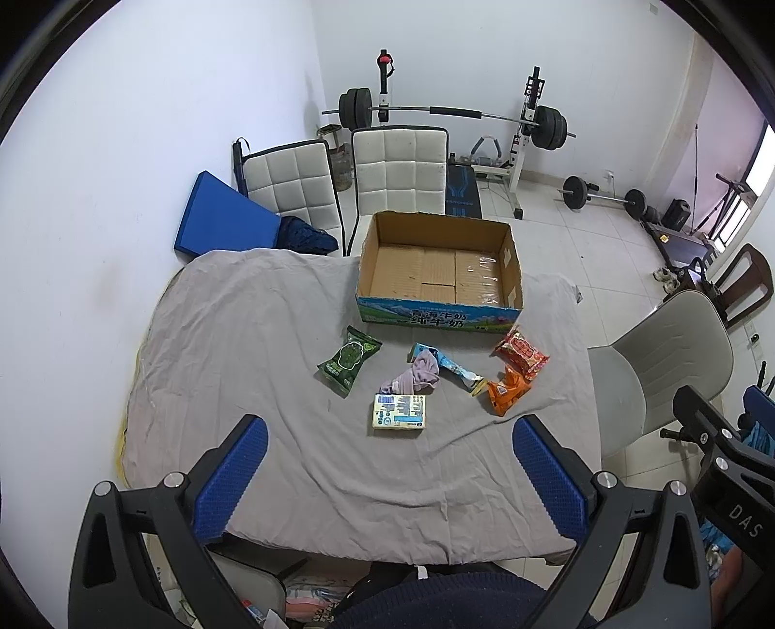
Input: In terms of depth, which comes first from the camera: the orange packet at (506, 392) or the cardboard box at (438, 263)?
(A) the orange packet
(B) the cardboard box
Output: A
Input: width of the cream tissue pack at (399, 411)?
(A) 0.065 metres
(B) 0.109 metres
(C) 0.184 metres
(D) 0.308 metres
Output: A
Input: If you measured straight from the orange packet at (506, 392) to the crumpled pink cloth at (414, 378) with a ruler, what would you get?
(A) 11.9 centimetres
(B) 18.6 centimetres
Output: B
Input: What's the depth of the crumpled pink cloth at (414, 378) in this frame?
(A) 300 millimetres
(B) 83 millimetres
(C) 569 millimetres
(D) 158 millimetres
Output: C
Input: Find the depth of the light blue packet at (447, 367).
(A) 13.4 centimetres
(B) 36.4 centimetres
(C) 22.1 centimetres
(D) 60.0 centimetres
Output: D
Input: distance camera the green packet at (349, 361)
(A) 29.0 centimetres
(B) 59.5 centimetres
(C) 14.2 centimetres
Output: B
